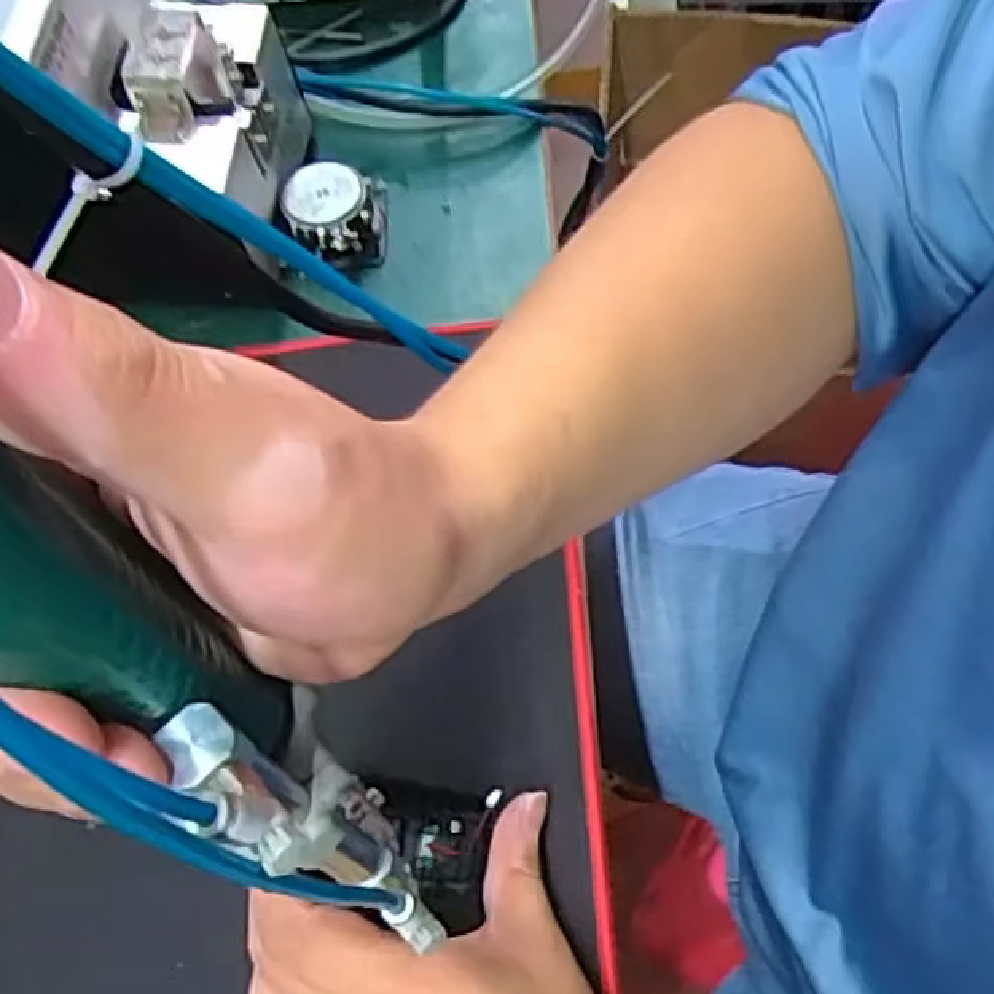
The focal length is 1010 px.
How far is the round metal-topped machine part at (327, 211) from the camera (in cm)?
51.9
